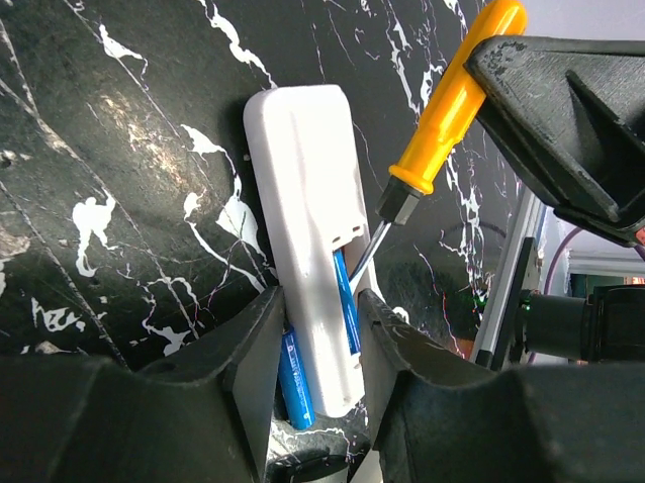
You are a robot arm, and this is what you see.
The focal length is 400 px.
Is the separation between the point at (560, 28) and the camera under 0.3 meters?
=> No.
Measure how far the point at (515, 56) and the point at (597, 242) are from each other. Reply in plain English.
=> Roughly 0.704 meters.
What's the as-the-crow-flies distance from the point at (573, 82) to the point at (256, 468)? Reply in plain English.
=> About 0.160 meters.
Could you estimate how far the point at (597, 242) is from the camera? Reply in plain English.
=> The camera is 0.692 meters from the point at (597, 242).
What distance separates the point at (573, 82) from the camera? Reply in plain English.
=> Estimated at 0.138 meters.
